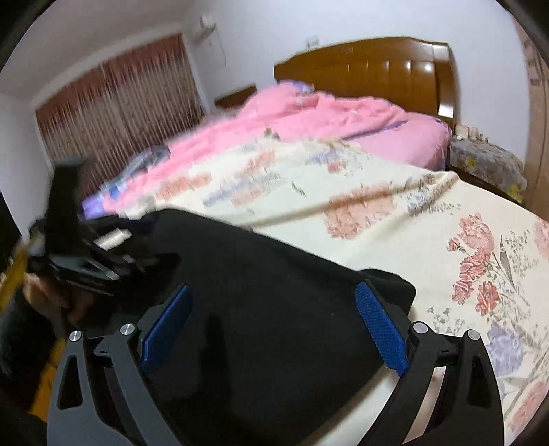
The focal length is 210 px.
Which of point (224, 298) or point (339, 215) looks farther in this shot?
point (339, 215)

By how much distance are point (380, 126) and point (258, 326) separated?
1.021 metres

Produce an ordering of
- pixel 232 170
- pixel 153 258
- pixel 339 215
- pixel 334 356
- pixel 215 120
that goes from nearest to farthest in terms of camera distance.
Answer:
1. pixel 334 356
2. pixel 153 258
3. pixel 339 215
4. pixel 232 170
5. pixel 215 120

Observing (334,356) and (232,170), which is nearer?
(334,356)

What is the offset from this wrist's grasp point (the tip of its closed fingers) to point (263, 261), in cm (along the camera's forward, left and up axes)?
(2.7, 1.0, 1.2)

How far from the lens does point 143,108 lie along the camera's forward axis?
9.735 ft

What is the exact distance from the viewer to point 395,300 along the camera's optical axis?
12.1cm

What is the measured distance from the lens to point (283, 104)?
119.6 cm

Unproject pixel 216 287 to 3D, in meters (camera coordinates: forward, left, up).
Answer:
(0.149, 0.044, -0.043)

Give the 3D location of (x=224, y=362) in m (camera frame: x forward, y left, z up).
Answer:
(0.111, 0.032, -0.083)

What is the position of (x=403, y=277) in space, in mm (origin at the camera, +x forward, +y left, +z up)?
(155, -108, -41)

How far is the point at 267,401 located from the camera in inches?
3.59

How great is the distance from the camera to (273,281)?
5.67 inches

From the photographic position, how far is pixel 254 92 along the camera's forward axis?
2.407 meters

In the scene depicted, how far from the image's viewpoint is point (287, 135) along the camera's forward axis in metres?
0.784

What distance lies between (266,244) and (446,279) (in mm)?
161

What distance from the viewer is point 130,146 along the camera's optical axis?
311.9cm

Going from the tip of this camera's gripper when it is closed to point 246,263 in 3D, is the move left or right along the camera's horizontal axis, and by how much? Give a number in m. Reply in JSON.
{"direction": "left", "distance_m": 0.023}

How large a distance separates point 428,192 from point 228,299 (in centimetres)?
26.1

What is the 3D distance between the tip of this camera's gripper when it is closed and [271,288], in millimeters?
13

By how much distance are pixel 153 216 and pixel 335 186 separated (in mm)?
254

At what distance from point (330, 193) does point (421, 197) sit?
0.408 ft

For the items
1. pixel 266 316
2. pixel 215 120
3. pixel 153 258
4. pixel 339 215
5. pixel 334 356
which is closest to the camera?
pixel 334 356

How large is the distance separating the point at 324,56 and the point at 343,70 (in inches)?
10.09

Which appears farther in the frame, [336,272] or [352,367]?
[336,272]

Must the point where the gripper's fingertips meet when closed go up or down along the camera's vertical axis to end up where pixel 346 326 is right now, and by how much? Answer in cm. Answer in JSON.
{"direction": "down", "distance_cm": 2.3}

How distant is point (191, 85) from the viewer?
3.310 metres
